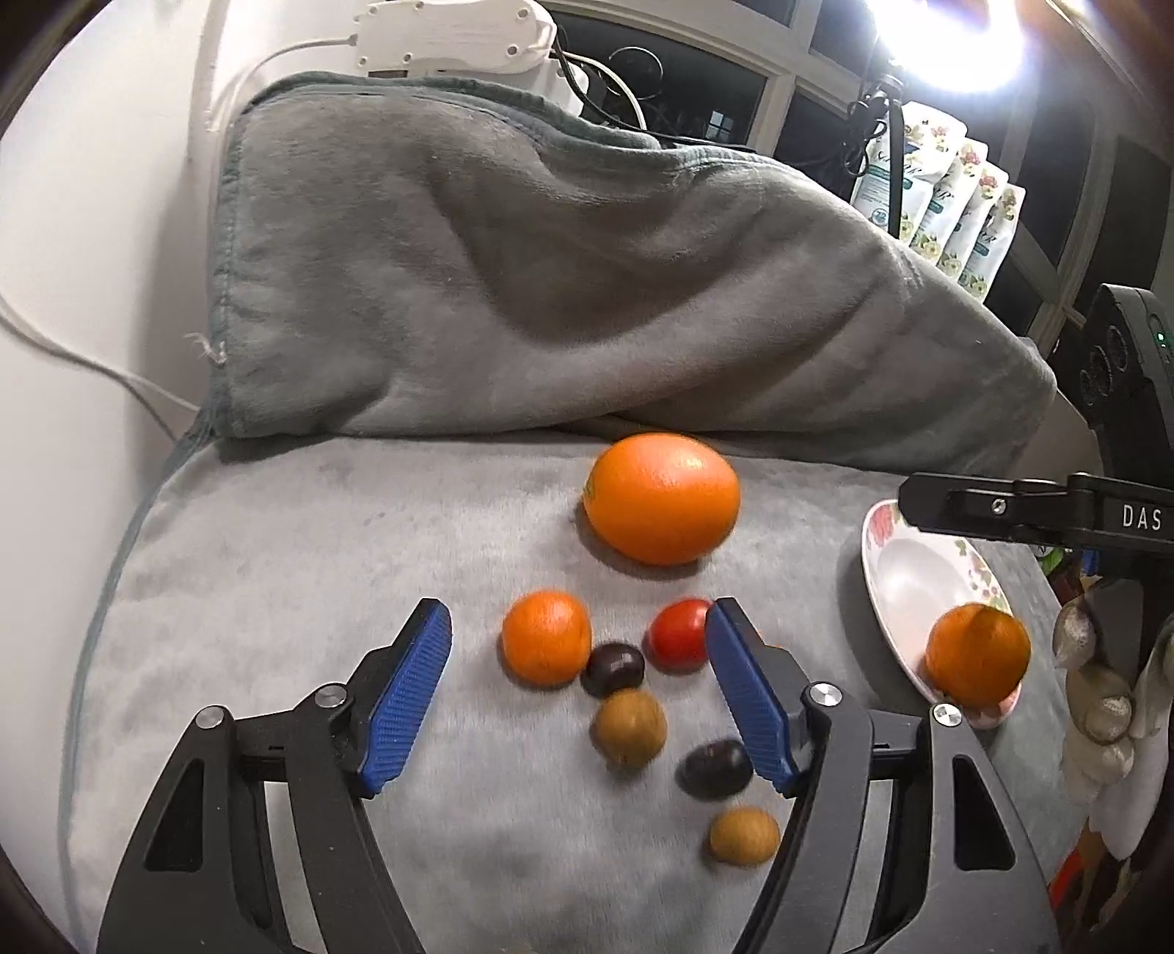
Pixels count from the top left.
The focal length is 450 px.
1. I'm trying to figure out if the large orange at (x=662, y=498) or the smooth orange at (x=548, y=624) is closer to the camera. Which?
the smooth orange
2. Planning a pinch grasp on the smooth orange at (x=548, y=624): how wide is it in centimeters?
3.4 cm
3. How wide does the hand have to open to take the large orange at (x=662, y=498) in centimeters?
7.2 cm
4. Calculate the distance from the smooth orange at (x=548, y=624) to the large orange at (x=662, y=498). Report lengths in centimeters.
7.4 cm
